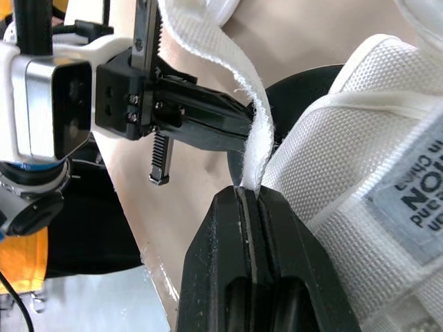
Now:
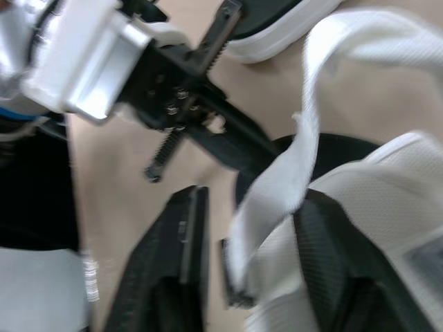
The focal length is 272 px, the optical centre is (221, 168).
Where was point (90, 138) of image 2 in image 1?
[118, 161]
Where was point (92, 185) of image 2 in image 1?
[132, 202]
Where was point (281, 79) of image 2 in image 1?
[248, 34]
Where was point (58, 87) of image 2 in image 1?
[4, 143]
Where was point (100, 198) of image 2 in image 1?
[141, 211]
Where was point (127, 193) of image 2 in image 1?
[158, 199]
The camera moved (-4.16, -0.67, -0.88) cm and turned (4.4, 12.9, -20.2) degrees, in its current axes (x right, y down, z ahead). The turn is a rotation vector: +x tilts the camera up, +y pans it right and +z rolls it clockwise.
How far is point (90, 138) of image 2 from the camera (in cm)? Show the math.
Same point in image 1: (118, 161)
Lens distortion: small
With the camera's turn undone = (118, 161) rotated by (-4.4, -12.9, 20.2) degrees = (48, 131)
Parallax in x = 48 - 90 = -42 px
Pixels from centre = 48 - 221 = -173 px
Depth = (focal length × move right - pixels from centre × move ahead) / parallax = (272 × (-4.16) - (-173) × (-0.88)) / (-42) = (-1131.52 - 152.24) / (-42) = -1283.76 / (-42) = 30.6 cm
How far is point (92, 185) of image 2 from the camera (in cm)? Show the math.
Same point in image 1: (132, 202)
Lens distortion: small
With the camera's turn undone = (132, 202) rotated by (-4.4, -12.9, 20.2) degrees = (46, 180)
Parallax in x = 46 - 92 = -46 px
Pixels from centre = 46 - 221 = -175 px
Depth = (focal length × move right - pixels from centre × move ahead) / parallax = (272 × (-4.16) - (-175) × (-0.88)) / (-46) = (-1131.52 - 154) / (-46) = -1285.52 / (-46) = 27.9 cm
